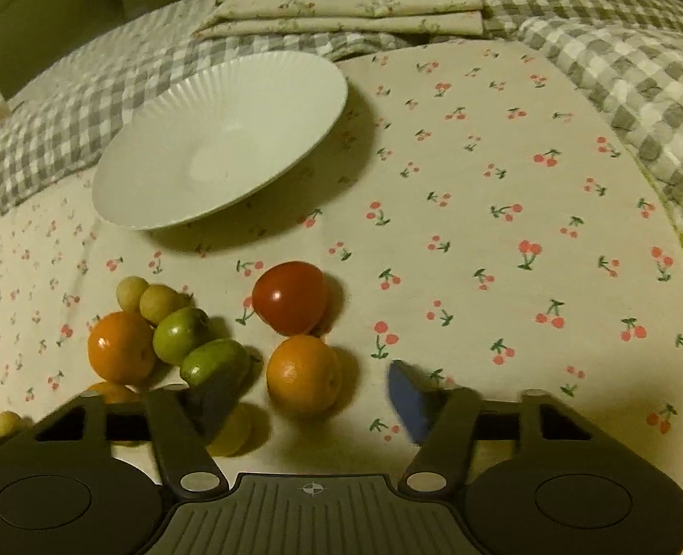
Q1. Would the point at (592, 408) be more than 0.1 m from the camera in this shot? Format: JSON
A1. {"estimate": true}

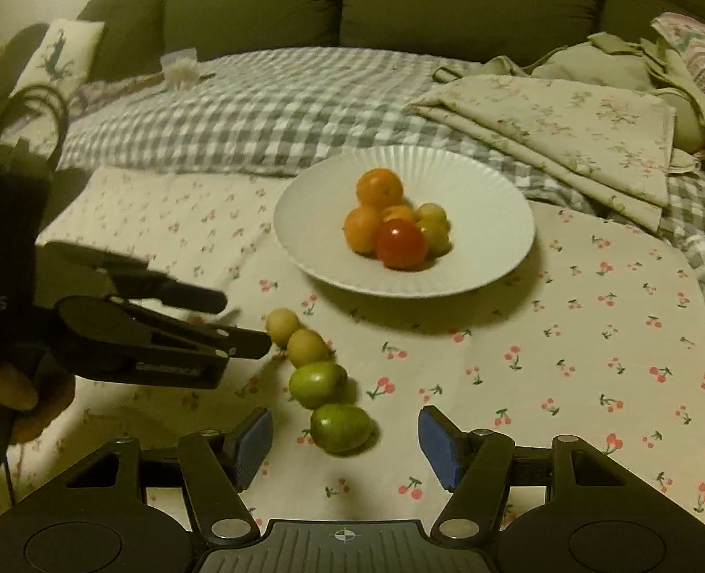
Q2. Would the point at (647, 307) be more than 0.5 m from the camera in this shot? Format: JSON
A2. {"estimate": false}

